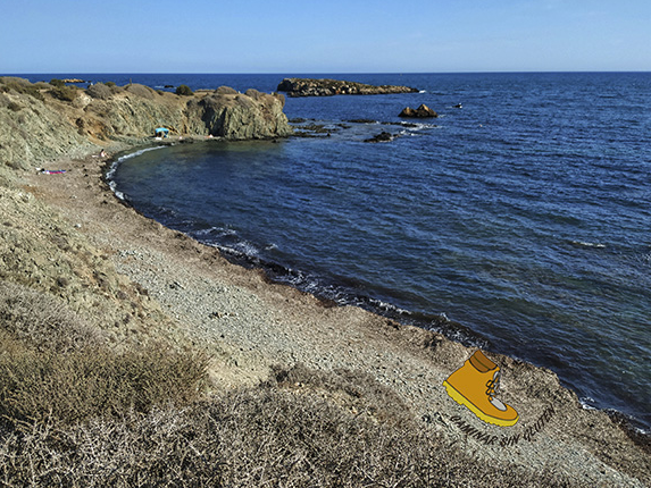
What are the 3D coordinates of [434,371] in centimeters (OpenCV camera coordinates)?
(418, 490, 1589)

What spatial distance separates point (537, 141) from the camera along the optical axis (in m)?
58.9

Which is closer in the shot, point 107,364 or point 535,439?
point 107,364

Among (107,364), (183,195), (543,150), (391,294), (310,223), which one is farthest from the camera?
(543,150)

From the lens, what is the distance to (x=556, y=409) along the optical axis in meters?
14.7

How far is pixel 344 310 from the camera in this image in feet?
64.9

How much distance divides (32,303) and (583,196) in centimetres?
3899

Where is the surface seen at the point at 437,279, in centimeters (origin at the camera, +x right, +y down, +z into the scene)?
(618, 196, 2271)

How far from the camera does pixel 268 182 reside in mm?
41757

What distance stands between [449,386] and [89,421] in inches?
482

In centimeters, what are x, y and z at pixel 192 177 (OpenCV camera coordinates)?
(-1389, -695, 4228)

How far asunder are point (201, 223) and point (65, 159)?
855 inches

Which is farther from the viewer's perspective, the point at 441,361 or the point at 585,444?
the point at 441,361

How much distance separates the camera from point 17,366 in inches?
270

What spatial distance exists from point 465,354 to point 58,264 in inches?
623

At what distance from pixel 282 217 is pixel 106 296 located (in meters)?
18.9

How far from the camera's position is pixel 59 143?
43.3m

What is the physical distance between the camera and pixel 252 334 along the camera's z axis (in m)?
16.8

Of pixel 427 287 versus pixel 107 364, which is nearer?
pixel 107 364

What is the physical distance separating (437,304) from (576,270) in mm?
9054

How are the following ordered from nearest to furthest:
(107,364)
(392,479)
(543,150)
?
(392,479), (107,364), (543,150)

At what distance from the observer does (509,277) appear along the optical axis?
22691 mm

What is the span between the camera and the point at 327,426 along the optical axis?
7322mm
